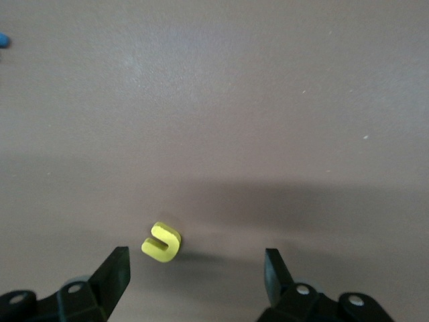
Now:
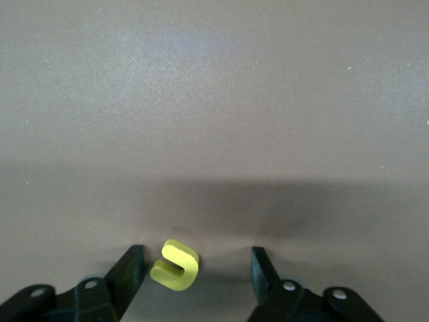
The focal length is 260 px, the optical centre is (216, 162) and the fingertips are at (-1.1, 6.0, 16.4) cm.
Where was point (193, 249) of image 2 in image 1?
[177, 230]
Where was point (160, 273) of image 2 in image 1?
[149, 247]
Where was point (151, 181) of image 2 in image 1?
[144, 175]
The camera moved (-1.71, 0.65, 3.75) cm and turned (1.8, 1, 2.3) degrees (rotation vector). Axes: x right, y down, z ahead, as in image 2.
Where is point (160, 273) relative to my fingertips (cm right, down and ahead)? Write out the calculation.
In image 1: (149, 247)
Lens distortion: small
Corrected for the turn = (149, 247) rotated by (-1.8, -1, -2.3) degrees = (147, 259)
Shift in y = 259 - 273 = -14 px
Pixels from centre = 259 - 162 = 97 px
Depth = (focal length × move down - pixels from centre × move ahead) / shift = (260 × 0.65 - 97 × 3.75) / (-14) = (169 - 363.75) / (-14) = -194.75 / (-14) = 13.9 cm
Right of the camera = (x - centre x) × depth / focal length = (160 - 216) × 13.9 / 260 = -3.0 cm
Down from the camera = (y - centre y) × depth / focal length = (273 - 162) × 13.9 / 260 = 5.9 cm
From the fingertips = (right, down, depth) - fingertips = (-3.0, 5.9, 13.9) - (-1.1, 6.0, 16.4) = (-1.9, -0.1, -2.5) cm
If I closed now, would that point be between the fingertips? yes
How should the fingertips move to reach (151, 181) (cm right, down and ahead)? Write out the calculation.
In image 1: (144, 175)
Lens distortion: small, but there's too little parallax to triangulate reliably
Depth by eye ≈ 14.8 cm
Right of the camera = (x - centre x) × depth / focal length = (151 - 216) × 14.8 / 260 = -3.7 cm
Down from the camera = (y - centre y) × depth / focal length = (181 - 162) × 14.8 / 260 = 1.1 cm
From the fingertips = (right, down, depth) - fingertips = (-3.7, 1.1, 14.8) - (-1.1, 6.0, 16.4) = (-2.6, -4.9, -1.6) cm
If I closed now, would that point be between the fingertips? no
